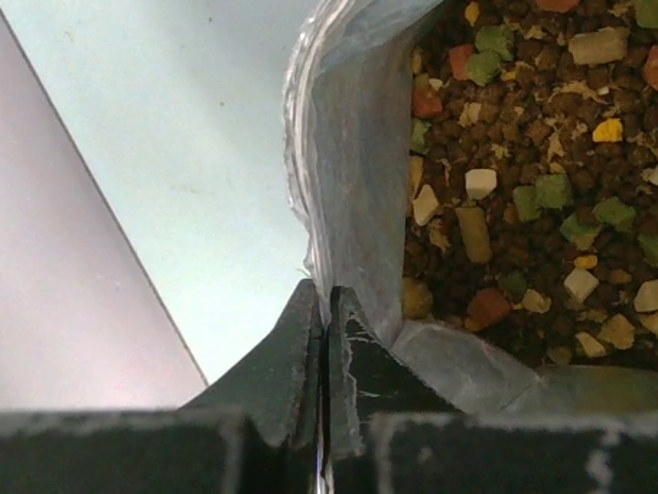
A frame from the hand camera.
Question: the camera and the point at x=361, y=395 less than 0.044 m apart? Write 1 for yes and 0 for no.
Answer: 0

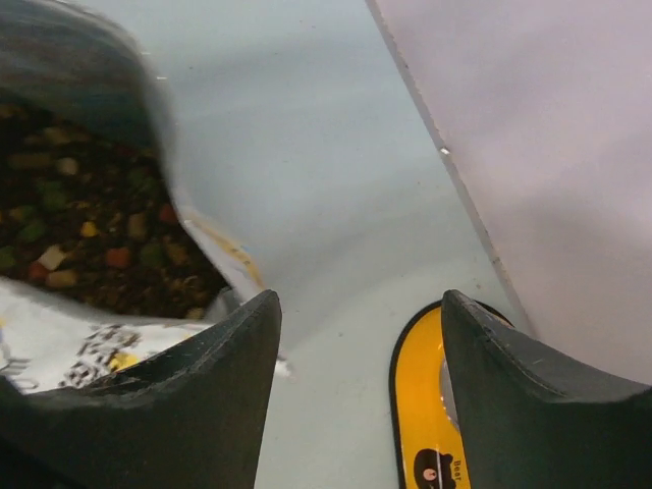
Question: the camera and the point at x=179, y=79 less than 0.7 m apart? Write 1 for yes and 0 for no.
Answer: 1

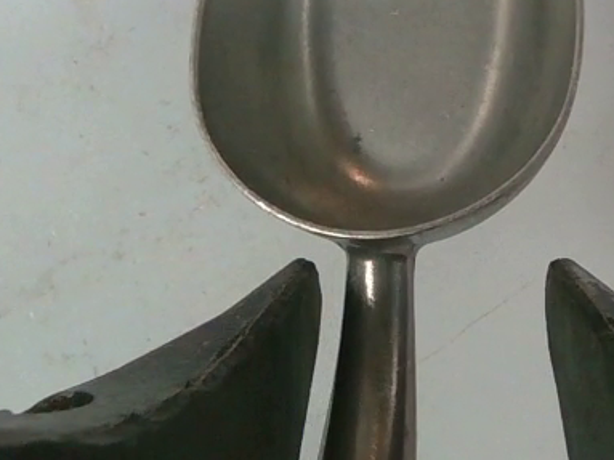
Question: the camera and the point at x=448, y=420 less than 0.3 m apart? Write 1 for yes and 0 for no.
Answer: 0

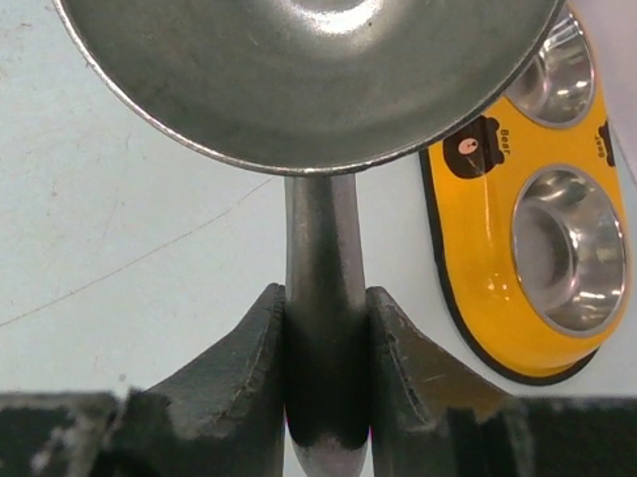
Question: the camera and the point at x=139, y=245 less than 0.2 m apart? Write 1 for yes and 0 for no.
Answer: 0

